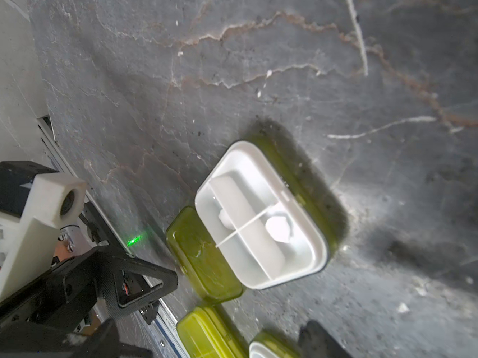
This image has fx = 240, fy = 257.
For the fingertips to be even with the white four-cell tray seen at x=262, y=219, the arm must advance 1.6 inches.
The planar move that aligns the end effector with the white four-cell tray seen at x=262, y=219 is 0.9 inches right and 0.9 inches up.
